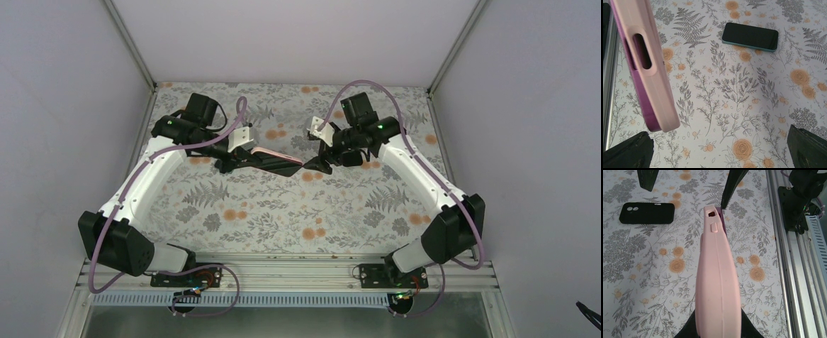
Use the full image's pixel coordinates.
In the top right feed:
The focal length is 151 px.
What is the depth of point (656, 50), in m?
0.09
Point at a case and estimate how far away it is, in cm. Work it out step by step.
Position in the image: (650, 63)
Opposite edges: (629, 68), (662, 59)
Span in pixels = √((662 - 629)² + (68 - 59)²) = 34 px
Physical span ≈ 1.9 cm
Depth = focal length × physical span / span in pixels = 151 × 1.9 / 34 = 8.4 cm
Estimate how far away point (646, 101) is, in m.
0.09
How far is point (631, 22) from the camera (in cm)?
7.6
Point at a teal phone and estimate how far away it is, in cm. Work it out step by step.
Position in the image: (750, 37)
Opposite edges: (723, 32), (778, 42)
Span in pixels = √((778 - 723)² + (42 - 32)²) = 56 px
Physical span ≈ 14.7 cm
Depth = focal length × physical span / span in pixels = 151 × 14.7 / 56 = 39.6 cm
